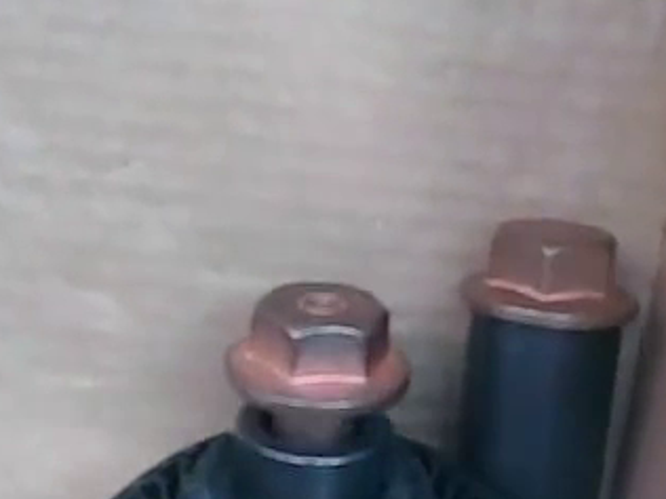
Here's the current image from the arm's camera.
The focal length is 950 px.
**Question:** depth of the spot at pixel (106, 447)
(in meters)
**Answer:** 0.141 m

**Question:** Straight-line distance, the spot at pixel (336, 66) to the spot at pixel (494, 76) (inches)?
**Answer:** 0.9 in

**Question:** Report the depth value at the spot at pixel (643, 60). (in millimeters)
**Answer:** 128 mm

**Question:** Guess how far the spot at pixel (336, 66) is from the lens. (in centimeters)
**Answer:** 13.1 cm

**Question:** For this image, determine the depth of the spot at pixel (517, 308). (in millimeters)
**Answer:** 114 mm

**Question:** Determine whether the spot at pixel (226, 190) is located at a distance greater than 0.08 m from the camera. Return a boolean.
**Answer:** true

